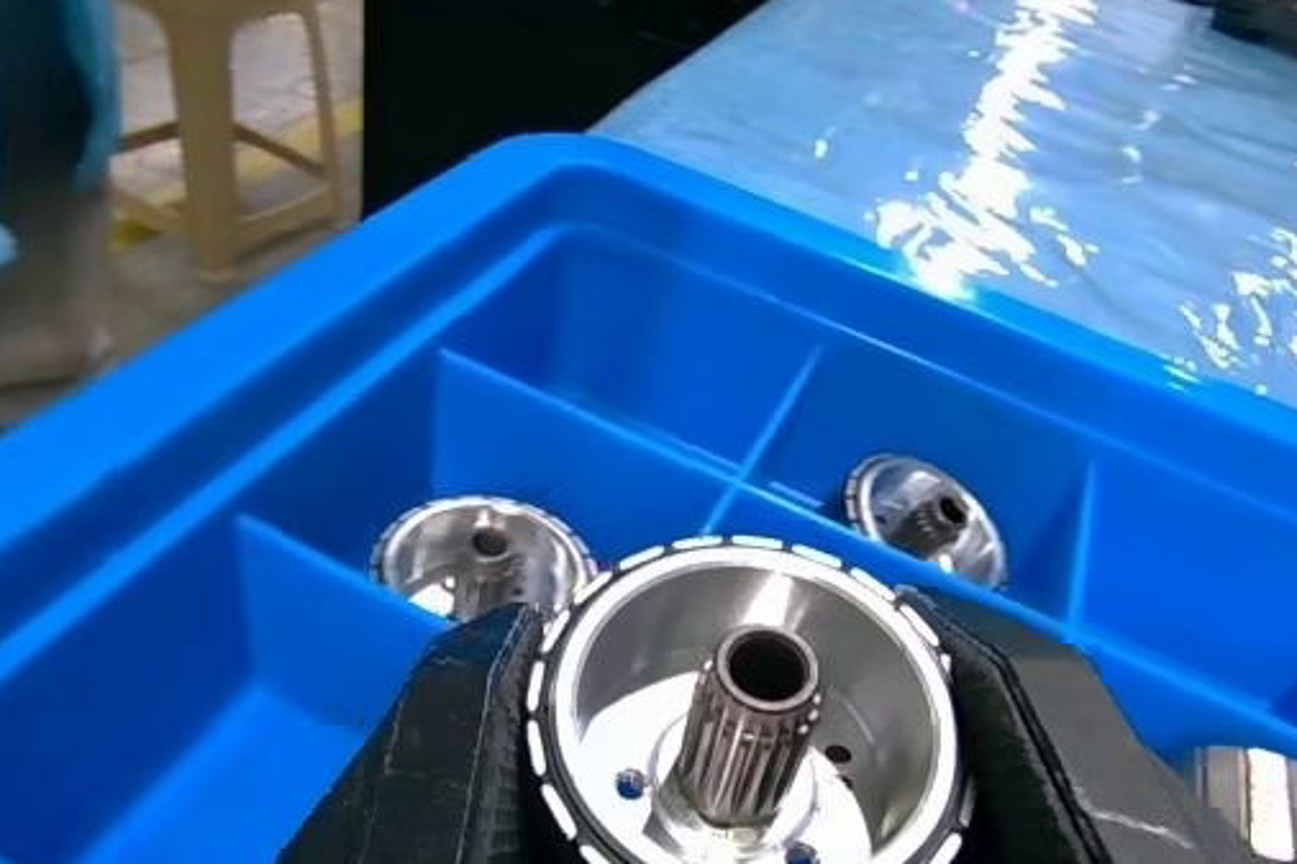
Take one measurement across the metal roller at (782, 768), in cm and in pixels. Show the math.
True size ≈ 3.3 cm
Edges: (535, 799), (958, 746)
Size in the image = sqrt((958 - 535)^2 + (799 - 746)^2) = 426 px
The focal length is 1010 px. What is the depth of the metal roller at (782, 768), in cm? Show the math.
Distance = focal length * true size / size in the image = 1010 * 3.3 / 426 = 7.8 cm
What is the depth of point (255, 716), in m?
0.15
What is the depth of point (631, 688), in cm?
8.6
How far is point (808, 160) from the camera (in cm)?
36.7
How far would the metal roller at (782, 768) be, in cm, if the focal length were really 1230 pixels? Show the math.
Distance = focal length * true size / size in the image = 1230 * 3.3 / 426 = 9.5 cm
